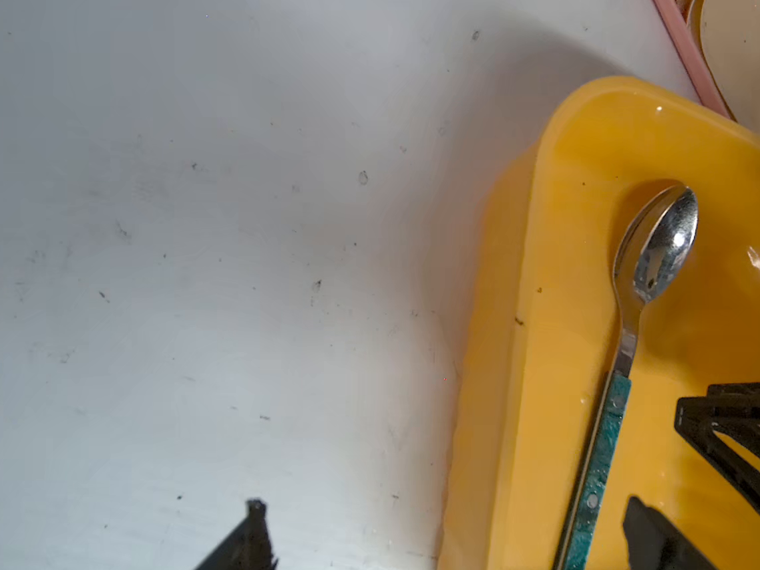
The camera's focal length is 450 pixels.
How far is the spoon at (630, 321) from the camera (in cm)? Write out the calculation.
True size ≈ 18.6 cm
Edges: (555, 556), (676, 182)
Size in pixels = √((676 − 555)² + (556 − 182)²) = 393 px
Distance from the camera = focal length × true size / size in pixels = 450 × 18.6 / 393 = 21.3 cm
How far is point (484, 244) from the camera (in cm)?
21.4
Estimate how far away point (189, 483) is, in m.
0.17
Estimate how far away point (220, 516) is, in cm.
16.8
